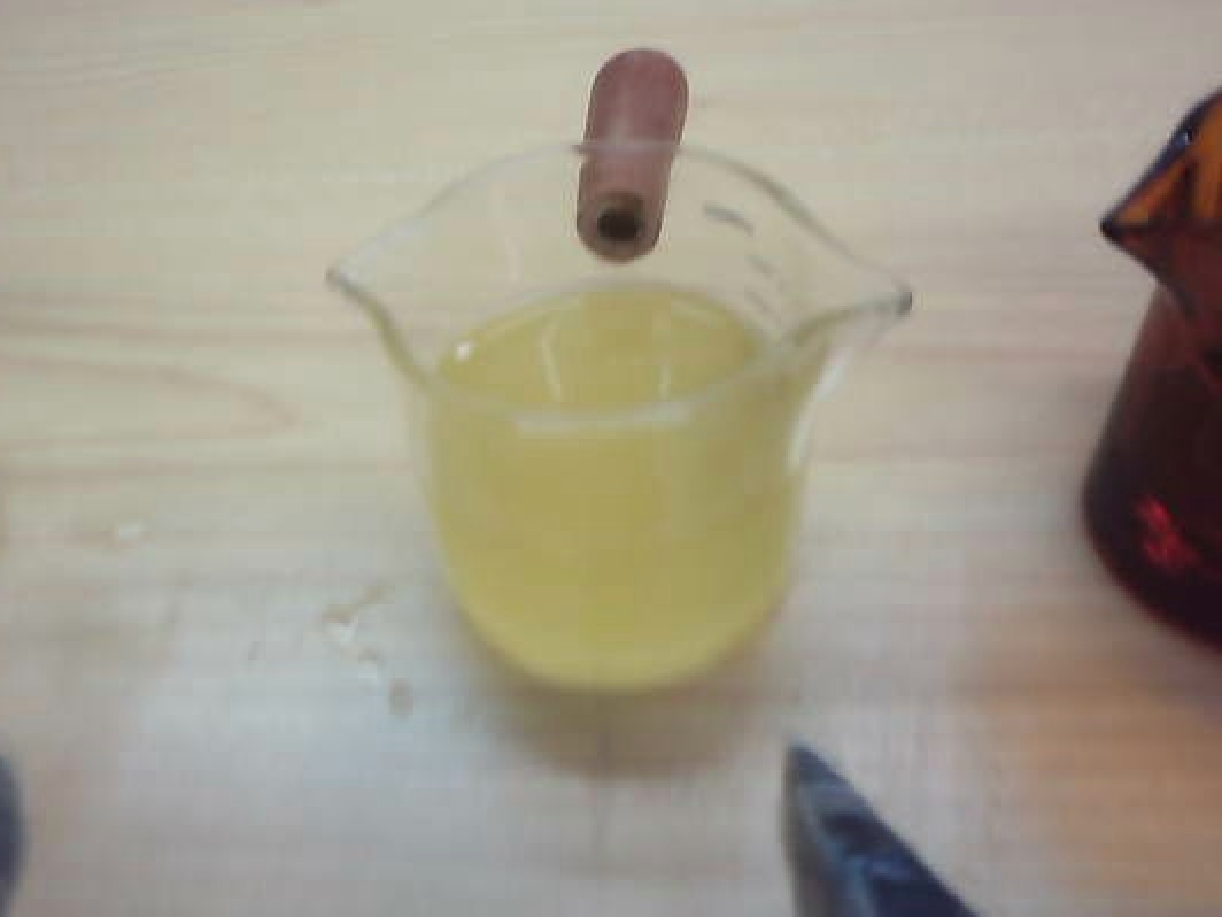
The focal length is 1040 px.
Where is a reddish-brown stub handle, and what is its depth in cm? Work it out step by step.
Pixel: (637, 99)
Endpoints: (585, 146), (669, 161)
Size in pixels = √((669 − 585)² + (161 − 146)²) = 85 px
Real size ≈ 1.4 cm
Distance from the camera = focal length × real size ÷ size in pixels = 1040 × 1.4 ÷ 85 = 17.1 cm
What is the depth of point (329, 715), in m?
0.154
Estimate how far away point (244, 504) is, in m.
0.187
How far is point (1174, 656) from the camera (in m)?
0.146
